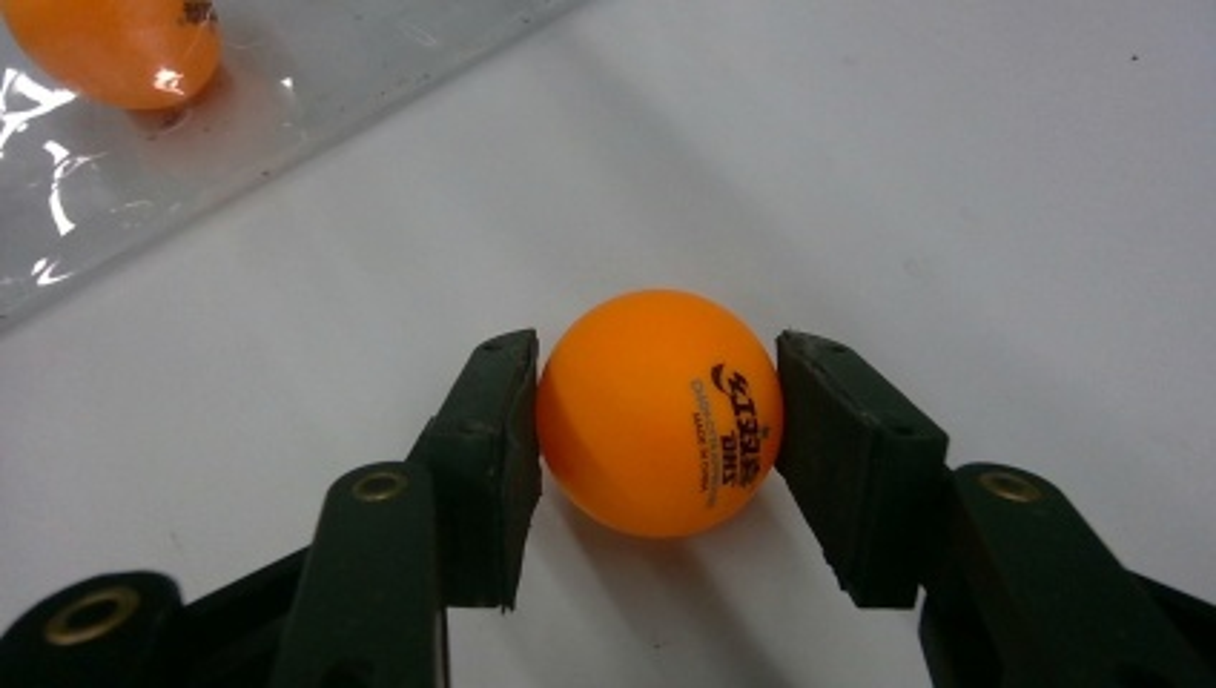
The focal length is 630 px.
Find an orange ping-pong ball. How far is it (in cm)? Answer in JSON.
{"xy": [661, 411], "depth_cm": 7.3}
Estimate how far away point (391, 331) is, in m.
0.133
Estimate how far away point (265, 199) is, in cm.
14.9
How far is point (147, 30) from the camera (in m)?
0.136
